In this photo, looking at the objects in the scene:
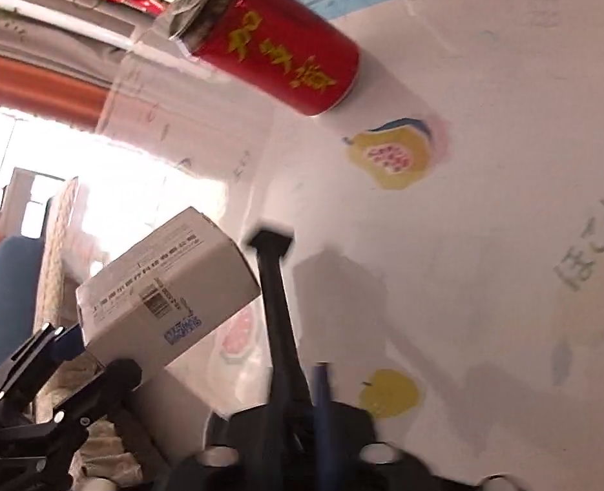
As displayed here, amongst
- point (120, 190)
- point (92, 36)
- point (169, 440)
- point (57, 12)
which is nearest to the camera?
point (120, 190)

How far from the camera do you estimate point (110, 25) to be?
100.80 inches

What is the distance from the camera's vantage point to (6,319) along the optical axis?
1620 millimetres

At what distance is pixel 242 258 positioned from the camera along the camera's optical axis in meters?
0.191

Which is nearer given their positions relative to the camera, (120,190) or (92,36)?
(120,190)

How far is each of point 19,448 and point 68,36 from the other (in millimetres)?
3547

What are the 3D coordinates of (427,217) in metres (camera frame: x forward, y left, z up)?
(0.184, -0.060, 0.014)

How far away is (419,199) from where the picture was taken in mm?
189

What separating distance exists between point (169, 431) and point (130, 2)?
277.6 cm

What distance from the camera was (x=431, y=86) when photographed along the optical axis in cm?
19.8

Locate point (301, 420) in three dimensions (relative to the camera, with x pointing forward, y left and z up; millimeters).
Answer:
(105, 0, -49)

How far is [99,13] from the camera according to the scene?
8.067 feet

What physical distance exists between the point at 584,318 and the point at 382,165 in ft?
0.430

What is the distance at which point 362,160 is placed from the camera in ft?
0.736

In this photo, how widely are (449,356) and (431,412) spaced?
0.026m

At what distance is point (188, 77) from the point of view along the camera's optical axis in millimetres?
496

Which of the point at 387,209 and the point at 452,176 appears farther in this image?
the point at 387,209
